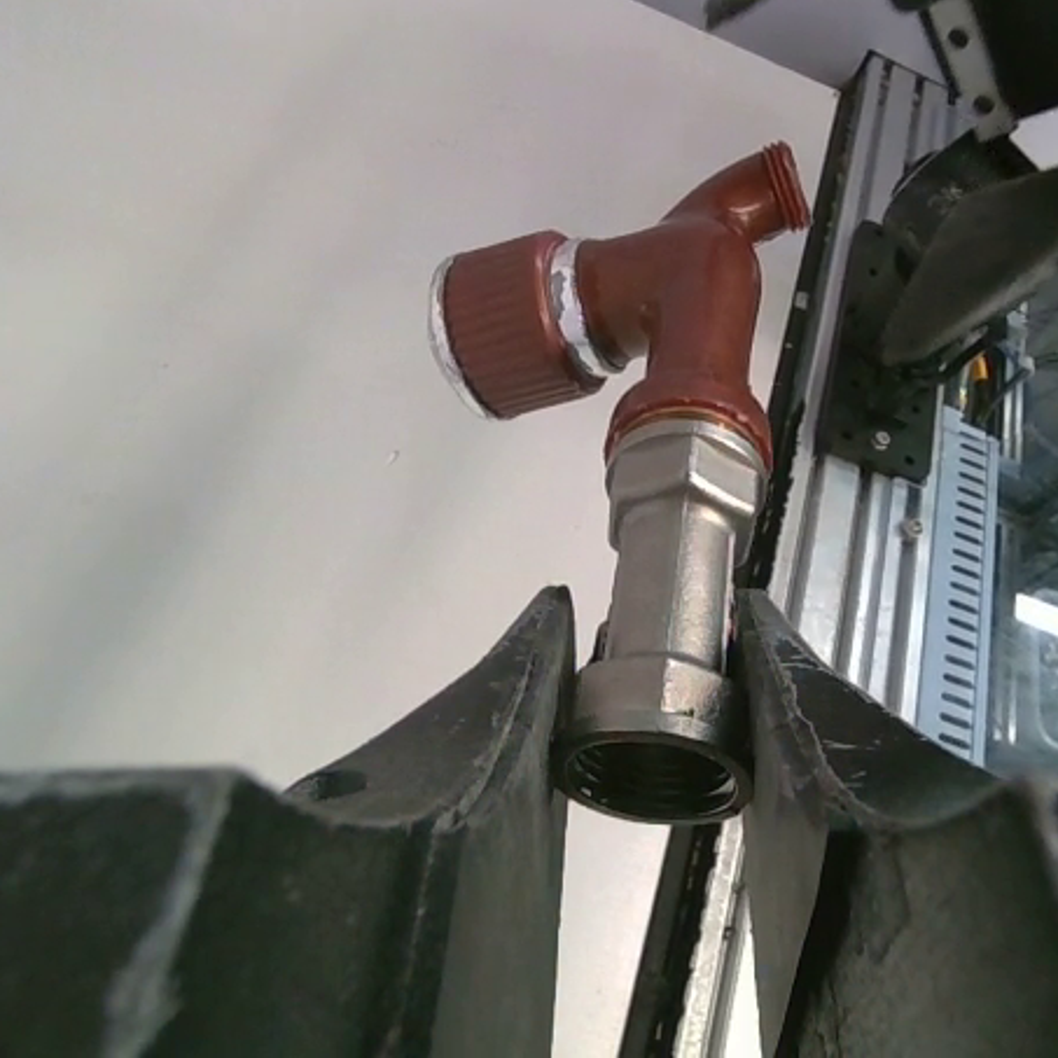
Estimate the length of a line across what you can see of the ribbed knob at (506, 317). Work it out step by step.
Physical size ≈ 3.6 cm
Opposite edges: (488, 245), (529, 410)
Apparent size = √((529 − 488)² + (410 − 245)²) = 170 px
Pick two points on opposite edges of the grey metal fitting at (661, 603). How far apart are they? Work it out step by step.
Physical size ≈ 5.9 cm
Opposite edges: (652, 819), (670, 421)
Apparent size = √((670 − 652)² + (819 − 421)²) = 398 px
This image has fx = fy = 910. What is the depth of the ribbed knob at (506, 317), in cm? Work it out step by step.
Depth = focal length × physical size ÷ apparent size = 910 × 3.6 ÷ 170 = 19.3 cm
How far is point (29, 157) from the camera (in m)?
0.46
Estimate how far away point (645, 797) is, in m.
0.13
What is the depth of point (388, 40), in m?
0.59
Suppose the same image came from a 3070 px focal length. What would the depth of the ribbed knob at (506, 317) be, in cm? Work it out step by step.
Depth = focal length × physical size ÷ apparent size = 3070 × 3.6 ÷ 170 = 65.0 cm
